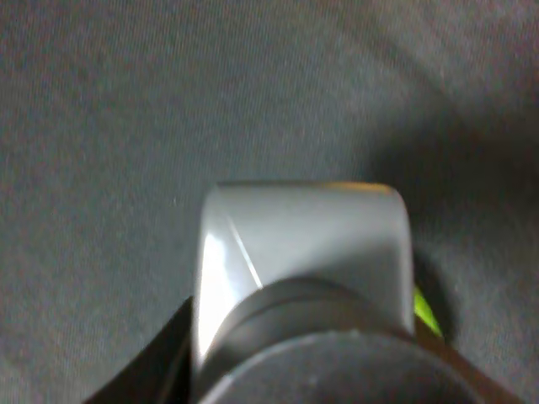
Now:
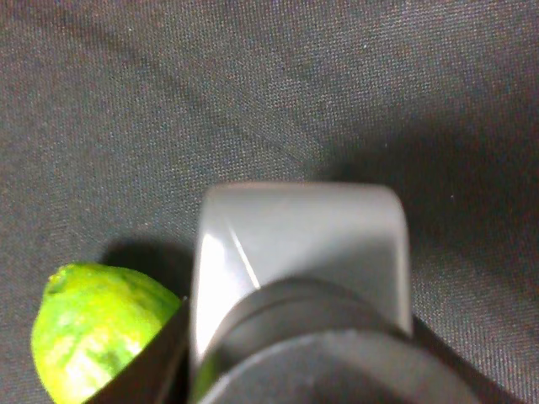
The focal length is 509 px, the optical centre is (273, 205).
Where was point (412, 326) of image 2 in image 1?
on the gripper
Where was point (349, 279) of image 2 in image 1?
moved
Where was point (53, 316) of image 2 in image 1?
hidden
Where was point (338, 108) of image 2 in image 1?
out of view
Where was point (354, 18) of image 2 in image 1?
out of view
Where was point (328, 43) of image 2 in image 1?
out of view
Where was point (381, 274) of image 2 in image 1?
moved
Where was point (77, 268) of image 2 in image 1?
hidden
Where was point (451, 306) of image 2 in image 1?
out of view
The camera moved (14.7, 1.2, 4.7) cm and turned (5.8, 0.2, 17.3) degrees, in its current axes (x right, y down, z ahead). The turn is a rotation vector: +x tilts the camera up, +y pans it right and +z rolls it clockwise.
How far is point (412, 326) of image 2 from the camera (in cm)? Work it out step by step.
Match in image 1: it moves with the camera, so can't triangulate
Depth ≈ 9.5 cm
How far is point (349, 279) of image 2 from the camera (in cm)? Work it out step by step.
Match in image 1: it moved, so can't triangulate
Depth ≈ 9.0 cm
